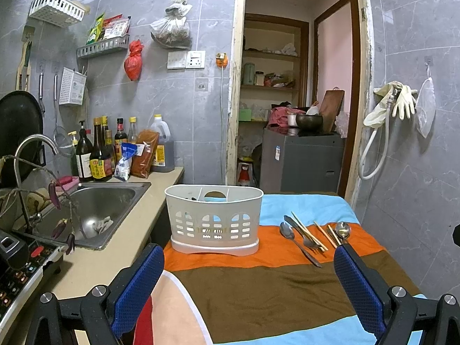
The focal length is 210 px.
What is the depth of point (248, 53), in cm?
195.0
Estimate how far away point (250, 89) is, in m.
2.138
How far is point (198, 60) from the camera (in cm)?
81.3
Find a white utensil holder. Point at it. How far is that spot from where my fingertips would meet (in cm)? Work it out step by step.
Where the fingertips would meet: at (246, 241), depth ~ 13.1 cm
White utensil holder: at (214, 221), depth ~ 38.3 cm
Forward = object depth - fingertip depth = 38.3 - 13.1 = 25.2 cm
Right of the fingertips ~ -5.9 cm
Down from the fingertips ~ 3.0 cm
Straight-line distance = sqrt(forward**2 + right**2 + down**2) = sqrt(25.2**2 + (-5.9)**2 + 3.0**2) = 26.1 cm
